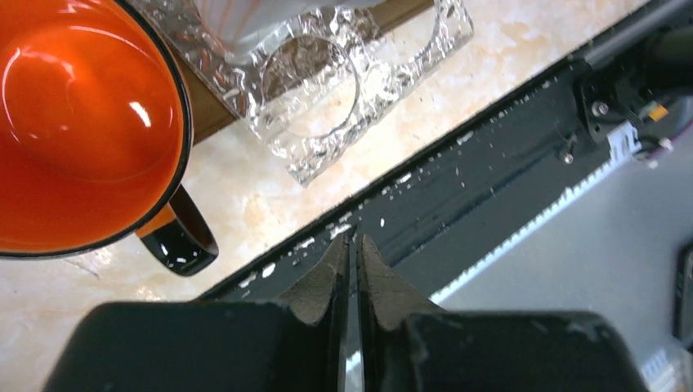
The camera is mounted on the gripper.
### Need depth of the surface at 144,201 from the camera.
12.1 centimeters.

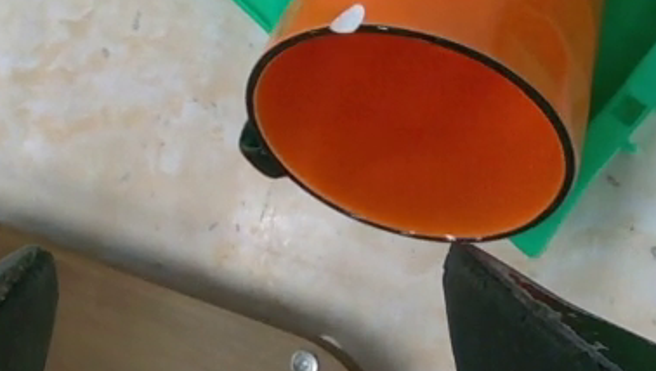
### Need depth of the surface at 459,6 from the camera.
17.0 centimeters.

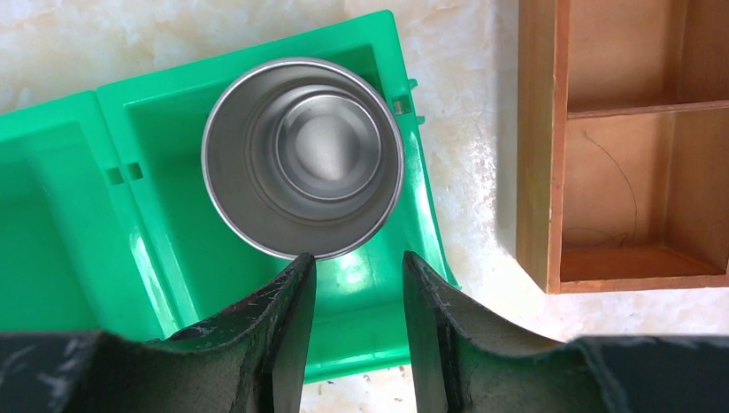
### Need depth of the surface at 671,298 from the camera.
24.0 centimeters.

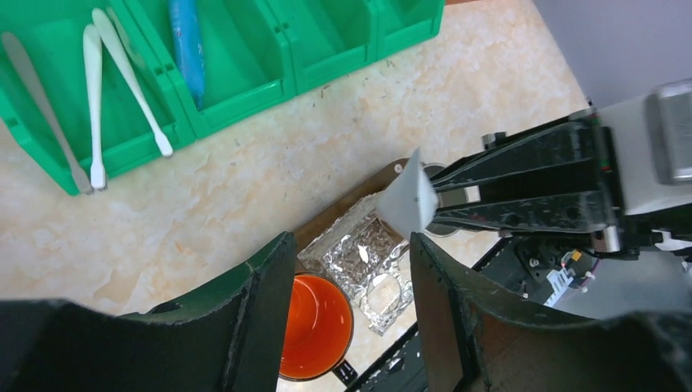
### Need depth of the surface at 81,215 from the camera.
33.8 centimeters.

